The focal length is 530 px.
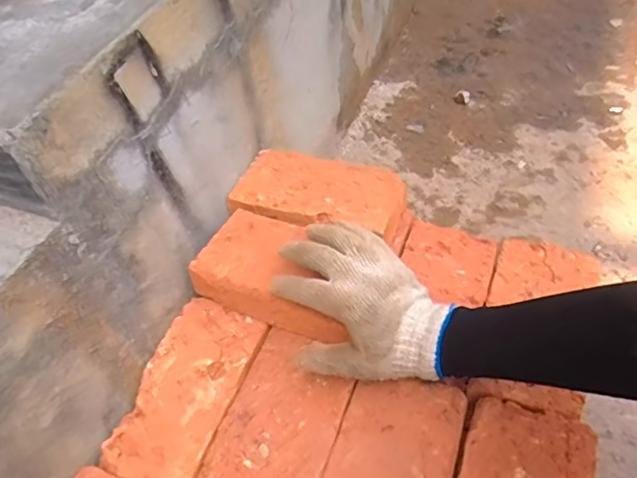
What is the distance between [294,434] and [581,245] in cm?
53.6

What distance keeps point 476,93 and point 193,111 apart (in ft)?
2.237

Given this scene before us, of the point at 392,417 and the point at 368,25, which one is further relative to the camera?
the point at 368,25

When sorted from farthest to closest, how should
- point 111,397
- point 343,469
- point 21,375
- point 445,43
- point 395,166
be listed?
point 445,43 > point 395,166 > point 111,397 > point 343,469 > point 21,375

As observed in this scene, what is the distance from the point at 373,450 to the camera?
46.9cm

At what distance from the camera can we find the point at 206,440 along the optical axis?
48.3 cm

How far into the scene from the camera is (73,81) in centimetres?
39.4

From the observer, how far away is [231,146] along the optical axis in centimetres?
62.6

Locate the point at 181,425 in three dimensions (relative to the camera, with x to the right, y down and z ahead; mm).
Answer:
(-130, 176, 497)

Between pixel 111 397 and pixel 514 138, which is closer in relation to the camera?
pixel 111 397

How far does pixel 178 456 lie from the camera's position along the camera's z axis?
477 millimetres

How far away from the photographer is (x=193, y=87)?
0.531m

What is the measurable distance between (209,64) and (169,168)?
0.121 meters

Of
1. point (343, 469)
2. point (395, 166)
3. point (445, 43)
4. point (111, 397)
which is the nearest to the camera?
point (343, 469)

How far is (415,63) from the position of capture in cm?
112.5

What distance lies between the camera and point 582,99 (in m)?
0.986

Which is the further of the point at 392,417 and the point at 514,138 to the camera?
the point at 514,138

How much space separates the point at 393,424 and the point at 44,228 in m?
0.340

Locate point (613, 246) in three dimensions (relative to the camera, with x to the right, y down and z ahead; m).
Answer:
(0.433, 0.011, 0.770)

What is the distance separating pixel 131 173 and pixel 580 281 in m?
0.468

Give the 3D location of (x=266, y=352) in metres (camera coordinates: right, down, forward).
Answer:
(-0.053, 0.116, 0.537)

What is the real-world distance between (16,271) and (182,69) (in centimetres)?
24.5

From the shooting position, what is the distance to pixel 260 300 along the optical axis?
1.751ft
